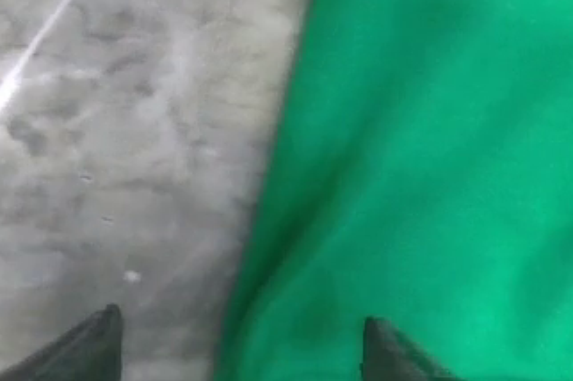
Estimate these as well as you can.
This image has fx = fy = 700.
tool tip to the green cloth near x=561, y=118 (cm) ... 9.9
